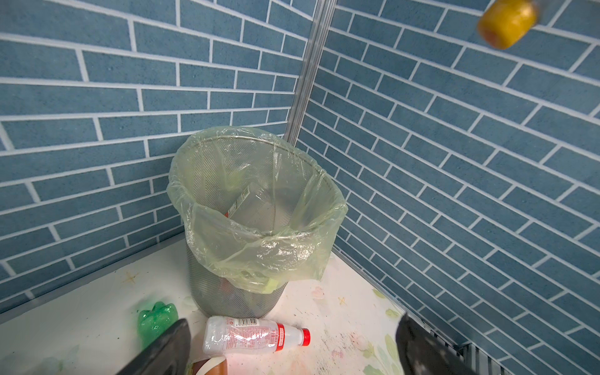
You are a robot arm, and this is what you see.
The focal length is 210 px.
Which way across the photo must the bin at (266, 259) be dragged so that it reaches the green bottle? Answer right or left. left
Quick one: is the bin at (266, 259) farther from the lens than the green bottle, or closer? closer
If the robot picked up the bin at (266, 259) and carried it over to the green bottle, would it move up or down in the image? down
